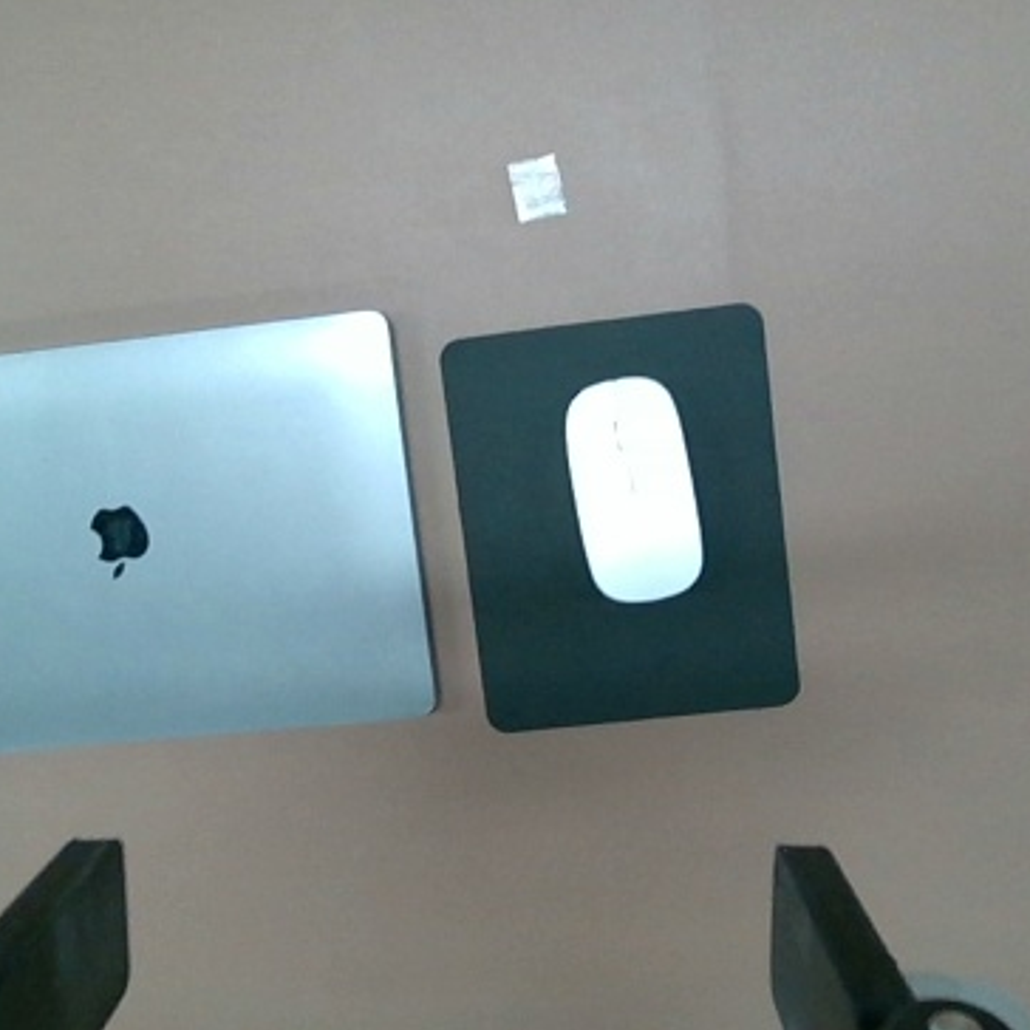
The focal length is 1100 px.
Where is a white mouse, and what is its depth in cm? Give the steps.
Location: (635, 493)
Endpoints: (614, 381), (654, 601)
Apparent span = √((654 − 614)² + (601 − 381)²) = 224 px
Real span ≈ 11.5 cm
Depth = focal length × real span / apparent span = 1100 × 11.5 / 224 = 56.5 cm
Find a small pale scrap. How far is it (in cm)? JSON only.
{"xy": [533, 191], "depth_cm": 55.1}
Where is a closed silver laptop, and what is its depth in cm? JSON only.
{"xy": [131, 530], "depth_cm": 57.3}
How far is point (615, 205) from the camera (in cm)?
54.9
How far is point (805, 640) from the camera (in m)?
0.566
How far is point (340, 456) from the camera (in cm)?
56.1
